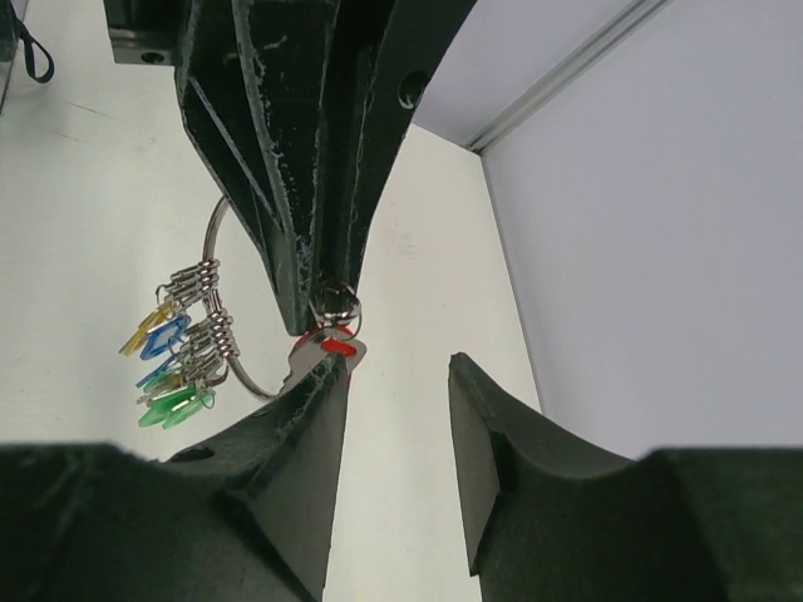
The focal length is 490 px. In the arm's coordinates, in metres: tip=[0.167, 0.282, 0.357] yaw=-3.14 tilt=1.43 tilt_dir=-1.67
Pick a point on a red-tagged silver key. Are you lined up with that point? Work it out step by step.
Red-tagged silver key: pixel (324, 341)
Where the gripper would land if lowered vertically: (136, 493)
Gap right in the image ≈ -0.019 m, after correcting for the viewing angle (in raw pixels, the point is right of the landing spot)
Gap up in the image ≈ 0.007 m
Image right, in the arm's axes = (cos(yaw), sin(yaw)) = (cos(-3.14), sin(-3.14)) = (-1.000, -0.002)
Image up, in the arm's axes = (-sin(yaw), cos(yaw)) = (0.002, -1.000)
Move = gap right × image right + gap up × image up = -0.019 × (-1.000, -0.002) + 0.007 × (0.002, -1.000) = (0.019, -0.007) m
Goal = tip + move = (0.167, 0.282) + (0.019, -0.007) = (0.186, 0.275) m
Length of the move = √(0.019² + (-0.007)²) = 0.02025 m
Lined up (within 0.02 m)? 0.02025 ≥ 0.02, so no
